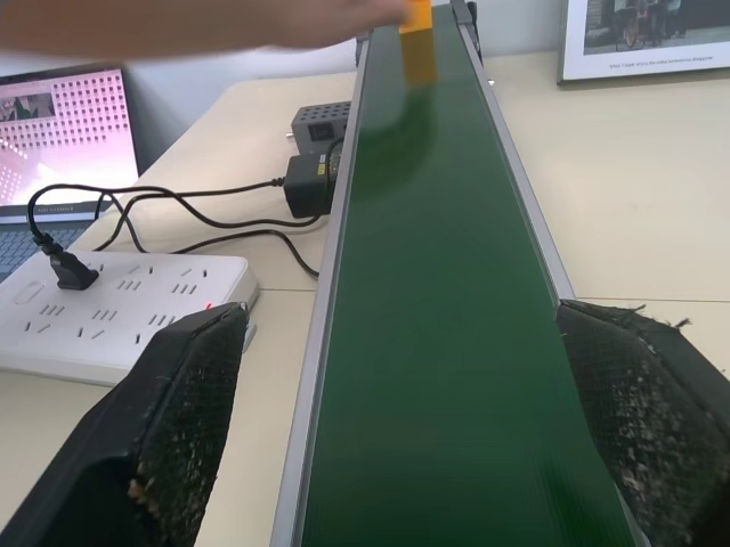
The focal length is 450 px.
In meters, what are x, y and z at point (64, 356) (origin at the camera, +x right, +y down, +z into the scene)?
(-0.178, 0.048, 0.263)

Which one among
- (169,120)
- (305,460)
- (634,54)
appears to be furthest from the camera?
(169,120)

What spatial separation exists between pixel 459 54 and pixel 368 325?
1.005 ft

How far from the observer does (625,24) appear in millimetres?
419

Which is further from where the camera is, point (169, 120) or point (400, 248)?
point (169, 120)

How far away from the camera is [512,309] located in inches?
6.49

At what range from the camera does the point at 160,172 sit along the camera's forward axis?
0.503m

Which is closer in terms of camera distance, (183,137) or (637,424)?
(637,424)

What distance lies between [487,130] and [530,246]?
0.110 m

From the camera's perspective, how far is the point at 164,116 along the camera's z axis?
0.787 meters

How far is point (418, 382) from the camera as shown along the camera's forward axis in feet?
0.491

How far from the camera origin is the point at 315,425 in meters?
0.145

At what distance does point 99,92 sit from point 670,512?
0.908 metres

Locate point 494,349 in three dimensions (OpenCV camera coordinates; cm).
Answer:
(4.4, 2.5, 15.3)

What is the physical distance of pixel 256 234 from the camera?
364 millimetres

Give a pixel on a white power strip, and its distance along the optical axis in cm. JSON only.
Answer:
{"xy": [103, 313], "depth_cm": 28.5}

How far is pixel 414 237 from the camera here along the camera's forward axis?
0.207 meters

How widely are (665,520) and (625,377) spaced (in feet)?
0.069
